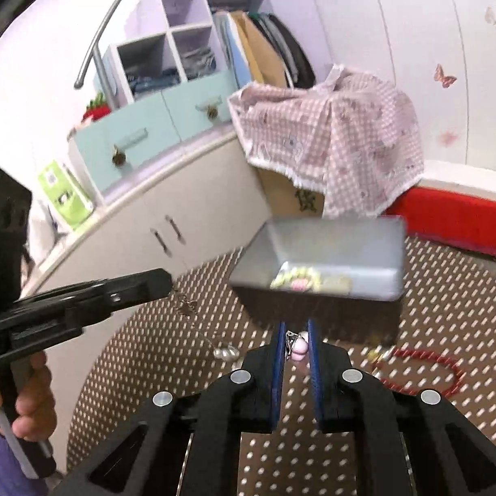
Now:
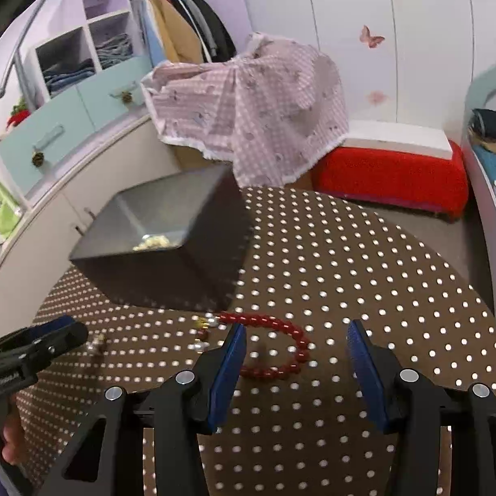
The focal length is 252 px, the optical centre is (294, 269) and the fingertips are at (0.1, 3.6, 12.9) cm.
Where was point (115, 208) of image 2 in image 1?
[266, 236]
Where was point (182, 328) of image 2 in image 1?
[353, 358]
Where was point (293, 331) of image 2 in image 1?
[450, 366]
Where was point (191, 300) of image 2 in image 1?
[360, 334]
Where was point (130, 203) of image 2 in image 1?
[282, 235]
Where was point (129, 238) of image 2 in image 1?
[272, 263]
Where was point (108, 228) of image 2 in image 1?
[258, 254]
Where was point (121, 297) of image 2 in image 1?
[271, 322]
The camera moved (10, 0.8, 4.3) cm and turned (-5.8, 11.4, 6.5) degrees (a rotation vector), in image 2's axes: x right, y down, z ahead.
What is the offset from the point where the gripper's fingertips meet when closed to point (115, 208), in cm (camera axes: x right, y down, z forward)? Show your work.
In image 1: (266, 236)
Lens distortion: too large to triangulate
Depth by eye ≈ 20.9 cm
Right of the camera ≈ -18.7 cm
Down from the camera ≈ -6.4 cm
Offset = (right, down, depth) - fingertips = (-18.7, -6.4, 20.9) - (0.1, 3.6, 12.9) = (-18.8, -10.0, 8.0) cm
If I closed now, would that point be between the fingertips? no
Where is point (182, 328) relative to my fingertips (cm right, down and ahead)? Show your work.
In image 1: (353, 358)
Lens distortion: too large to triangulate
Depth by eye ≈ 17.3 cm
Right of the camera ≈ -8.4 cm
Down from the camera ≈ 4.5 cm
Offset = (right, down, depth) - fingertips = (-8.4, 4.5, 17.3) - (0.1, 3.6, 12.9) = (-8.5, 0.9, 4.4) cm
If I closed now, would that point be between the fingertips? no
